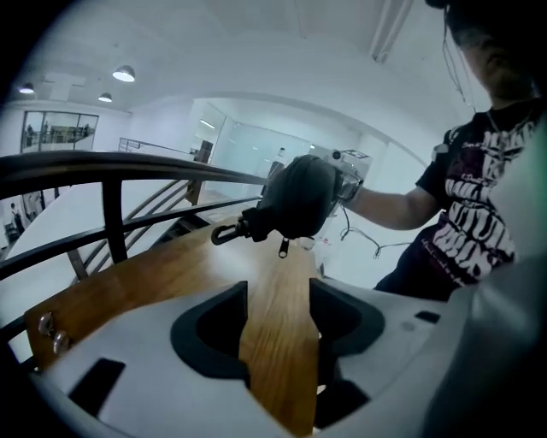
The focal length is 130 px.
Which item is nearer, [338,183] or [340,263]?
[338,183]

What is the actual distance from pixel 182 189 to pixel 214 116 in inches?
98.56

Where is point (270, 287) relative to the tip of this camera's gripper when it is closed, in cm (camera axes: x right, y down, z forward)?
(-2.8, 19.4, 31.4)

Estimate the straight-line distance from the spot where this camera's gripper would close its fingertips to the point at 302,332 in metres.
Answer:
0.334

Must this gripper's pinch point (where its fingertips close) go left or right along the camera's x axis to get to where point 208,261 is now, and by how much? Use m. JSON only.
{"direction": "left", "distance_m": 0.249}

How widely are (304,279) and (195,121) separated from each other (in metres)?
3.751

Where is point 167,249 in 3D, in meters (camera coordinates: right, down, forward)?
(-0.381, 0.112, 0.366)

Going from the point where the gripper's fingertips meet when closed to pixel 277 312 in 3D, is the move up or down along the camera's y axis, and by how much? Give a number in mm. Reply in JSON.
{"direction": "down", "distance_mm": 230}

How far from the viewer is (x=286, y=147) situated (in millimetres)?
3349

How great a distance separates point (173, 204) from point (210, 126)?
8.372 feet

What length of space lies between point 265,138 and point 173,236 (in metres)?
3.388

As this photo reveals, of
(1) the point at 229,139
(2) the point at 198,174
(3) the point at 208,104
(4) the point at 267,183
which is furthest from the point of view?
(1) the point at 229,139

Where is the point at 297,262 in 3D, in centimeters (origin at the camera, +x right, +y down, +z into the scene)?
(10.8, 23.2, 64.3)

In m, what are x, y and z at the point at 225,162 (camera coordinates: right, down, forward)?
(-1.629, -1.744, 3.789)

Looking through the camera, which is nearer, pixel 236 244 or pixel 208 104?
pixel 236 244

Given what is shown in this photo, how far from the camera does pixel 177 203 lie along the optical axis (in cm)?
193.4

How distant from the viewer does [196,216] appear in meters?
2.158

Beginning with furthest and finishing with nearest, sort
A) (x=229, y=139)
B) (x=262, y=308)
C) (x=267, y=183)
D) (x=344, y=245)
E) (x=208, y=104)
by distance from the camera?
(x=229, y=139) → (x=208, y=104) → (x=344, y=245) → (x=267, y=183) → (x=262, y=308)

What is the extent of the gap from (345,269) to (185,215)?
2080 mm

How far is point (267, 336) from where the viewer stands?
0.254 metres

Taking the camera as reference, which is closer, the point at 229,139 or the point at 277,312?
the point at 277,312

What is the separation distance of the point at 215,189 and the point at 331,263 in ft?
12.963

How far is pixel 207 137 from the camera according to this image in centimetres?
307.2

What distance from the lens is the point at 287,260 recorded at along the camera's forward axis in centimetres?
62.3

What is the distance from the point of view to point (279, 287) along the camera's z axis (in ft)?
1.446

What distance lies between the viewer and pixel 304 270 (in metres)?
0.593

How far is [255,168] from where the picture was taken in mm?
3646
